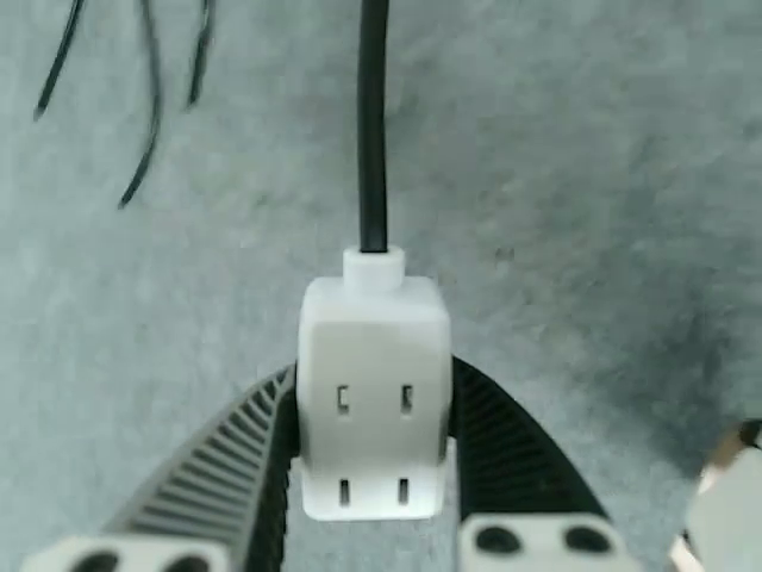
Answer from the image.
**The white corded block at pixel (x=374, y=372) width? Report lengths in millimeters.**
32 millimeters

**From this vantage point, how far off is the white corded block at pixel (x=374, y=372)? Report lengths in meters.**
0.108 meters

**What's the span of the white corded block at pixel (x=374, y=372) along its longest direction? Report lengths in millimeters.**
57 millimeters

